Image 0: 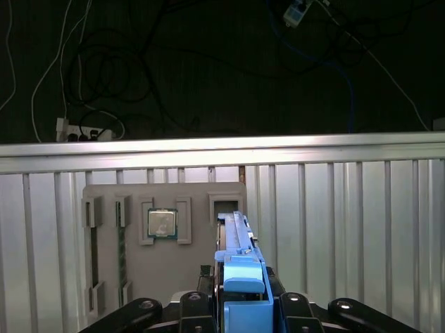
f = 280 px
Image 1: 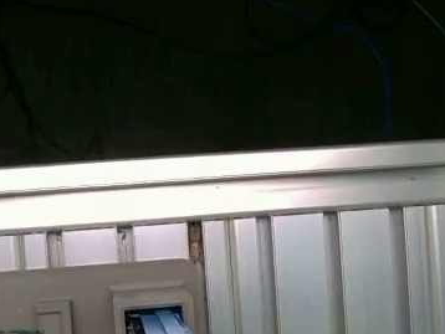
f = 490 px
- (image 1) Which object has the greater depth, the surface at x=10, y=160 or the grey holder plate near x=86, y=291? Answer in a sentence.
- For the surface at x=10, y=160 versus the grey holder plate near x=86, y=291, the deeper object is the surface at x=10, y=160.
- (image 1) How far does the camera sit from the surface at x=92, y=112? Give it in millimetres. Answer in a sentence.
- Measured from the camera, the surface at x=92, y=112 is 1099 millimetres away.
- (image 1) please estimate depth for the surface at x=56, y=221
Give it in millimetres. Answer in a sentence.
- The camera sees the surface at x=56, y=221 at a depth of 266 millimetres.
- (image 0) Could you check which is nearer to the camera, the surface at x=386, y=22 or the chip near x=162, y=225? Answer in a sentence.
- Between the surface at x=386, y=22 and the chip near x=162, y=225, the one more in the foreground is the chip near x=162, y=225.
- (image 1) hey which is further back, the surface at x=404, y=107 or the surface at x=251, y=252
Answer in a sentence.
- From the camera's viewpoint, the farther of the surface at x=404, y=107 and the surface at x=251, y=252 is the surface at x=404, y=107.
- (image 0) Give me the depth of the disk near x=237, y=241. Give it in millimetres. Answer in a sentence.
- The range from the camera to the disk near x=237, y=241 is 167 millimetres.
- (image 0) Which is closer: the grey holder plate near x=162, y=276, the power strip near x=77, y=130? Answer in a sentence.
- Between the grey holder plate near x=162, y=276 and the power strip near x=77, y=130, the one closer to the camera is the grey holder plate.
